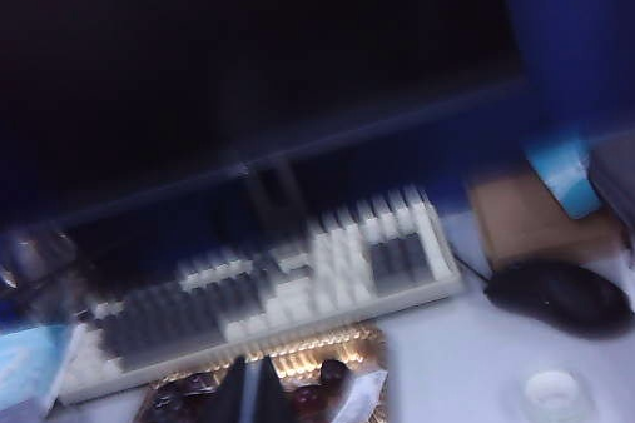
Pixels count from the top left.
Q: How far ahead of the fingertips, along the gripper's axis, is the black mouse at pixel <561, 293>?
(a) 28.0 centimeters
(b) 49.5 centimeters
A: (a) 28.0 centimeters
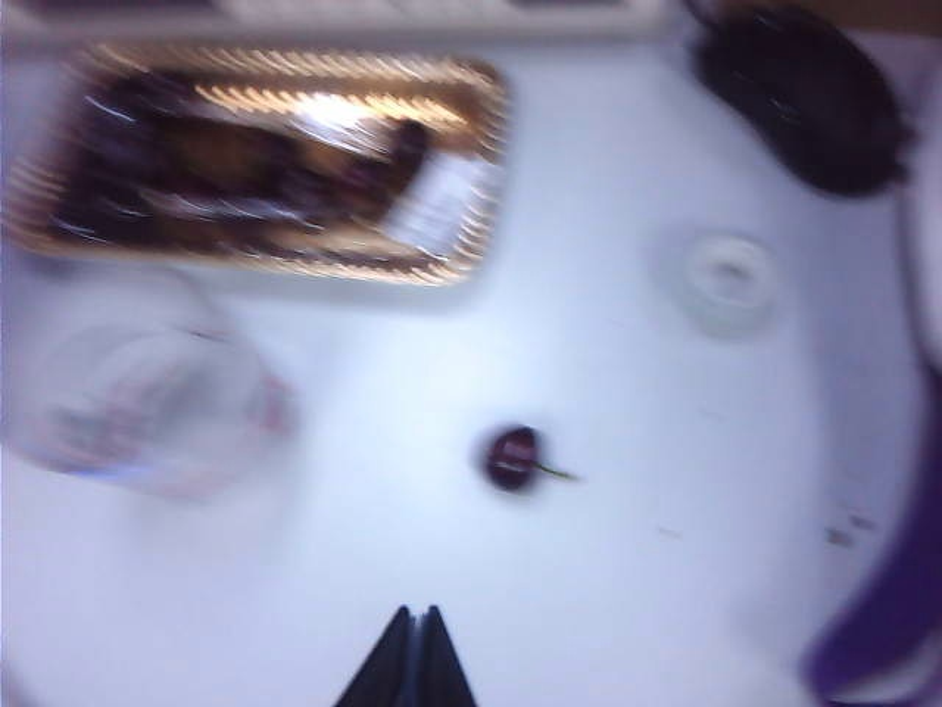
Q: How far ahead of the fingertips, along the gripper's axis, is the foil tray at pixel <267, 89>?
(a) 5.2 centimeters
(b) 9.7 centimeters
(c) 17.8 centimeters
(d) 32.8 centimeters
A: (d) 32.8 centimeters
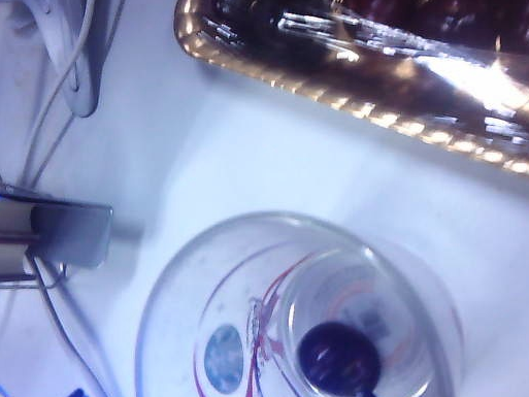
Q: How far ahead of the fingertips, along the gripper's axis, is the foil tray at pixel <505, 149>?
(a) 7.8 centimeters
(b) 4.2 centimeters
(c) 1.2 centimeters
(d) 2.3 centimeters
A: (a) 7.8 centimeters
